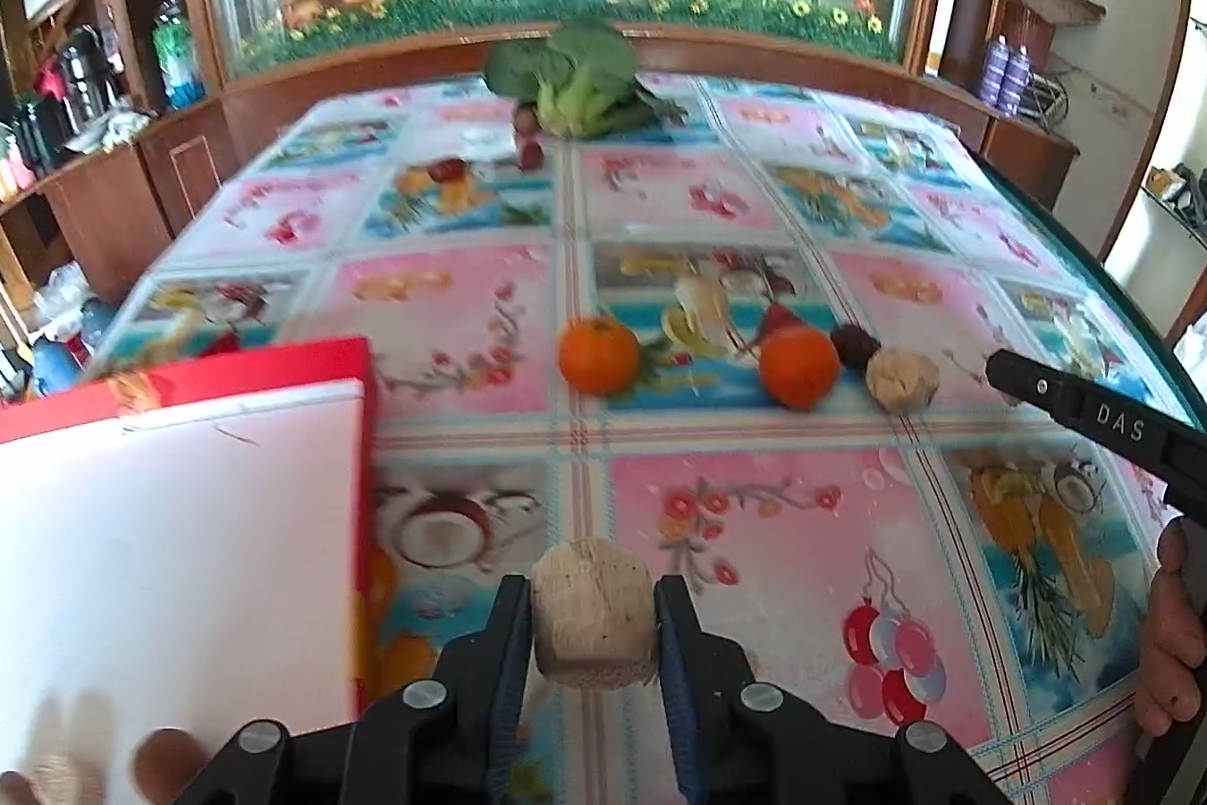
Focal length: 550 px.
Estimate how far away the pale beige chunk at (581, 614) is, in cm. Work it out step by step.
Actual span ≈ 2.4 cm
Edges: (532, 618), (653, 609)
Apparent span = √((653 − 532)² + (618 − 609)²) = 121 px
Depth = focal length × actual span / apparent span = 550 × 2.4 / 121 = 10.9 cm
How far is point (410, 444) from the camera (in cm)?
20.1
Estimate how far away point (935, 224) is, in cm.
34.1
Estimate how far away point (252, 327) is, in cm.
24.7
